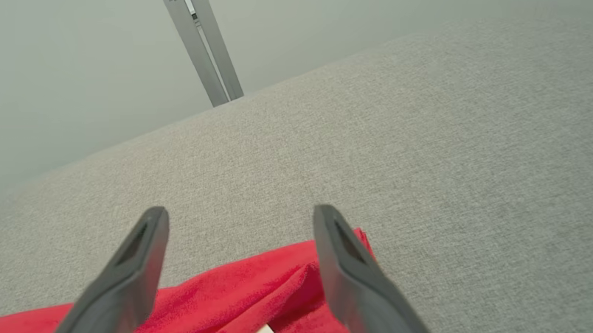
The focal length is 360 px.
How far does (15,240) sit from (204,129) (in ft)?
0.826

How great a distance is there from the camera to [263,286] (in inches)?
8.11

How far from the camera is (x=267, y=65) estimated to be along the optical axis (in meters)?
0.782

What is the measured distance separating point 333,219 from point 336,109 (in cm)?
28.9

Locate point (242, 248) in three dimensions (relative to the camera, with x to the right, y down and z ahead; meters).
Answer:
(-0.040, 0.061, 0.264)

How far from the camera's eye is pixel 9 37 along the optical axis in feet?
2.076

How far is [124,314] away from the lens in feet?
0.230

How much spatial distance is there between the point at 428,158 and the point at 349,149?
2.45 inches

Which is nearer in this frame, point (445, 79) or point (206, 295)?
point (206, 295)

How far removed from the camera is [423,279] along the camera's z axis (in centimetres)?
22.2

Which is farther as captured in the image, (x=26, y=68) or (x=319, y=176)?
(x=26, y=68)

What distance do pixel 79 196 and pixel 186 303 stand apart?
0.254 meters

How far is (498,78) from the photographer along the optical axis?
355mm

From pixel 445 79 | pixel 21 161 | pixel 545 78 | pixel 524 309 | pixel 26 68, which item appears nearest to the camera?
pixel 524 309

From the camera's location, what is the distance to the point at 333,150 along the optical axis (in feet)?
1.076

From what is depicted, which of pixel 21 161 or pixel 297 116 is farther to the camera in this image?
pixel 21 161

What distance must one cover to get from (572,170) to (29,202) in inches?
21.38

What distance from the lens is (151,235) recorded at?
8.9 cm

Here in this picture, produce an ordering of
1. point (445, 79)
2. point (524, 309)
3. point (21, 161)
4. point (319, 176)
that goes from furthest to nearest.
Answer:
point (21, 161) → point (445, 79) → point (319, 176) → point (524, 309)

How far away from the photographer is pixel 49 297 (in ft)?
0.888

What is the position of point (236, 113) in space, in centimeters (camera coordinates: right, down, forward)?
(-7.5, -6.7, 45.4)

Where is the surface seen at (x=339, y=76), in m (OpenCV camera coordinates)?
(0.049, -0.106, 0.453)

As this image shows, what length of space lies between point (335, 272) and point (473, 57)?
37.1cm
